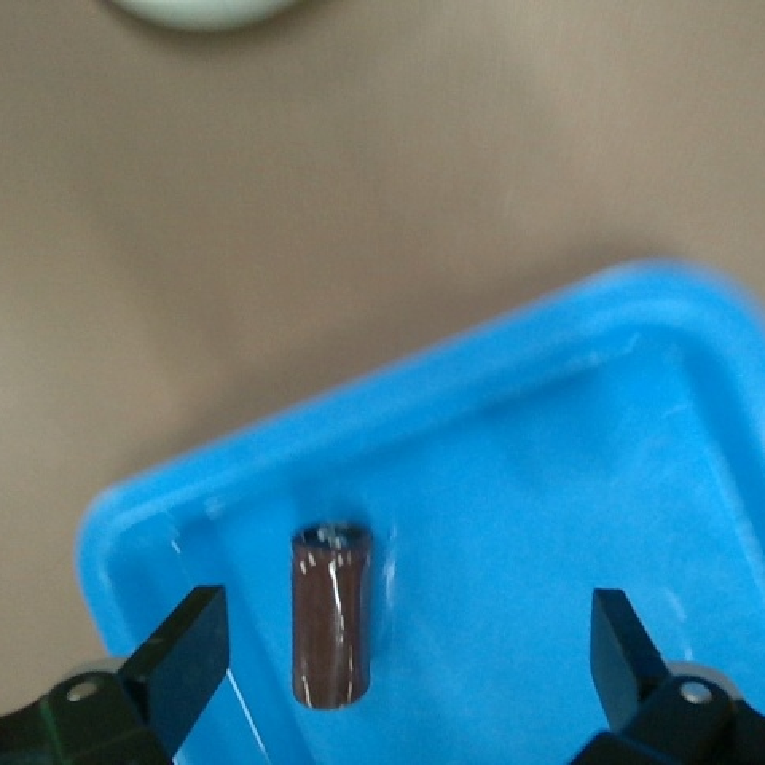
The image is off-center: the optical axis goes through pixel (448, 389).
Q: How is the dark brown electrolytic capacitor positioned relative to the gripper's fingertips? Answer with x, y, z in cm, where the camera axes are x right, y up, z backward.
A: -2.9, 0.6, -4.8
